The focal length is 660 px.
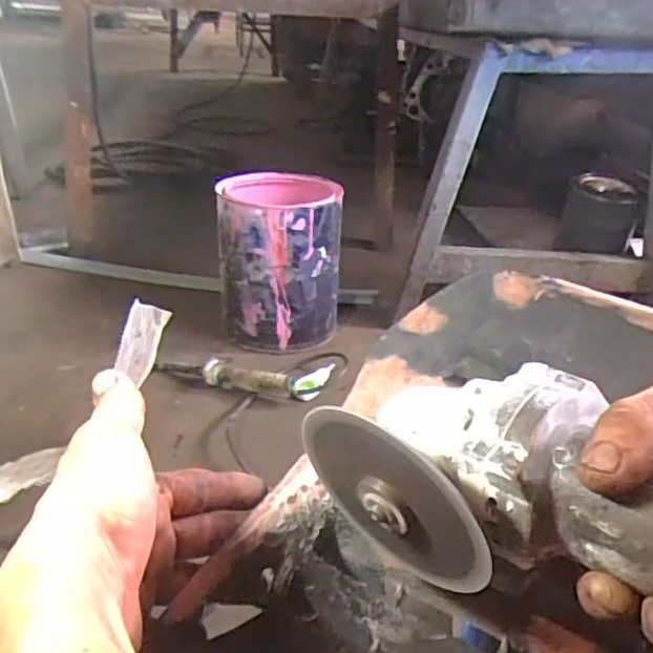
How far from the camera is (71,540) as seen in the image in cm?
21.7

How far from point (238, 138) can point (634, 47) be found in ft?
4.412

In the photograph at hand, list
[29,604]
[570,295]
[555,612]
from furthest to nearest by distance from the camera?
[570,295] → [555,612] → [29,604]

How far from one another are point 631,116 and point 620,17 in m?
0.800

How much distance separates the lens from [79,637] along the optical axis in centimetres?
17.0

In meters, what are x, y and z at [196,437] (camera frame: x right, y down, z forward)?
(-0.140, 0.119, 0.709)

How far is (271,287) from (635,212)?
0.586 metres

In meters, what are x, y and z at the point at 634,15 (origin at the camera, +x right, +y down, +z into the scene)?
(0.349, -0.353, 0.745)

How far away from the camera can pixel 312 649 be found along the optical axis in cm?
33.0

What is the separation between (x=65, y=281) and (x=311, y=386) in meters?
0.476

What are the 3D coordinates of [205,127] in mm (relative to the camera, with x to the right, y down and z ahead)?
(-364, -597, 1976)

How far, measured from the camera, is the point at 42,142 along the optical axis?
4.949 ft

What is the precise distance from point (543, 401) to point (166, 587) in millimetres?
194

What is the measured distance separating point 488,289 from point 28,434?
551 mm

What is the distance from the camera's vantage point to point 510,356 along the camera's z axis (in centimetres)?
36.1

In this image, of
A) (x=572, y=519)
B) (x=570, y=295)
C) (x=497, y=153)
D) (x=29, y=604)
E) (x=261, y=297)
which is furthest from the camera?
(x=497, y=153)

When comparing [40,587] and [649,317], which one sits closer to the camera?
[40,587]

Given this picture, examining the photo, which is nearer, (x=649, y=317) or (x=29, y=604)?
(x=29, y=604)

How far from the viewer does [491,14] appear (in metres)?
0.756

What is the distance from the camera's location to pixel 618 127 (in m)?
1.494

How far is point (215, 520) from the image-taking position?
322mm

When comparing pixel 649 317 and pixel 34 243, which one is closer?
pixel 649 317

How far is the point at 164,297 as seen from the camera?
1.017 m
